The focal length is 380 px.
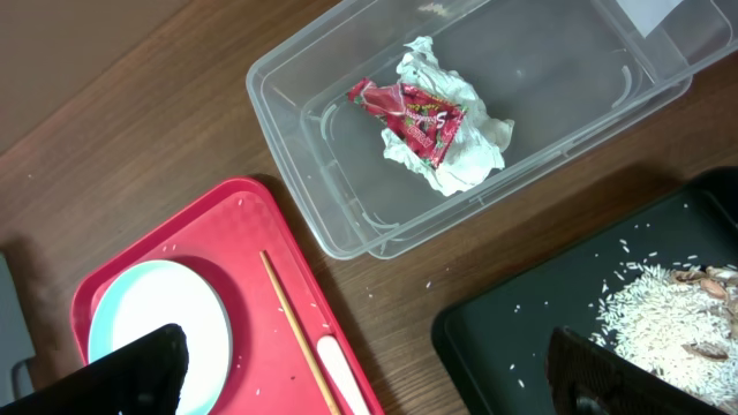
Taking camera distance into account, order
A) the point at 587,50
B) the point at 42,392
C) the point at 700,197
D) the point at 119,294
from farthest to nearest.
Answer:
1. the point at 119,294
2. the point at 587,50
3. the point at 700,197
4. the point at 42,392

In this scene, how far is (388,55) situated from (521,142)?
158 millimetres

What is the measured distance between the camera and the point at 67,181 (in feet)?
1.598

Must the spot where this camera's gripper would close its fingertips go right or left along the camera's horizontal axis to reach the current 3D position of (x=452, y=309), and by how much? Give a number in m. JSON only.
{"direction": "right", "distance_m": 0.080}

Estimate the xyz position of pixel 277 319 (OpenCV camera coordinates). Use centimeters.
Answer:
(-9.1, 11.7, 38.6)

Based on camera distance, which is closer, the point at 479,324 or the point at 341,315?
the point at 479,324

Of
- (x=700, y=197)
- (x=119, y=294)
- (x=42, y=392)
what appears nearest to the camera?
(x=42, y=392)

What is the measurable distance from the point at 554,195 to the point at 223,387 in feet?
1.253

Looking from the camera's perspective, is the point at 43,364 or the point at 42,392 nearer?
the point at 42,392

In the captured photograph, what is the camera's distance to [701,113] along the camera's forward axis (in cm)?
31.3

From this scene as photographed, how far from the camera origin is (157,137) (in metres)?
0.457

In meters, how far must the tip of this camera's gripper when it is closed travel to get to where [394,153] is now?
0.268

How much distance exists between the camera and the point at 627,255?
31.3 centimetres

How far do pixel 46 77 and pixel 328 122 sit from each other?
436 millimetres

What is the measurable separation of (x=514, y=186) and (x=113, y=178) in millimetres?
472

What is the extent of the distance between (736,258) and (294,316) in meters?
0.382

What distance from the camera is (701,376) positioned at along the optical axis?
0.288 m

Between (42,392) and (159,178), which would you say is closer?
(42,392)

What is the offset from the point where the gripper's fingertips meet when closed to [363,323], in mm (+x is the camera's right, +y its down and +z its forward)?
(-1, 79, 270)

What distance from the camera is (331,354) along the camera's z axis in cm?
36.1

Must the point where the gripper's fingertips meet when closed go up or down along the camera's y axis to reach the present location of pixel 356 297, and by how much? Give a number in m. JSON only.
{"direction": "down", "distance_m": 0.055}

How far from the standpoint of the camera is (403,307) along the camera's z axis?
1.172ft

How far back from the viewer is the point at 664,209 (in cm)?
31.0

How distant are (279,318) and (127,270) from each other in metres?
0.208

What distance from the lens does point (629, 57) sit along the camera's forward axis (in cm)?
32.9

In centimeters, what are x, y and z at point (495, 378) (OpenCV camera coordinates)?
(11.5, 15.2, 32.8)

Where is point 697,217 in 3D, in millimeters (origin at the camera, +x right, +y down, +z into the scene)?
(272, 9, 304)
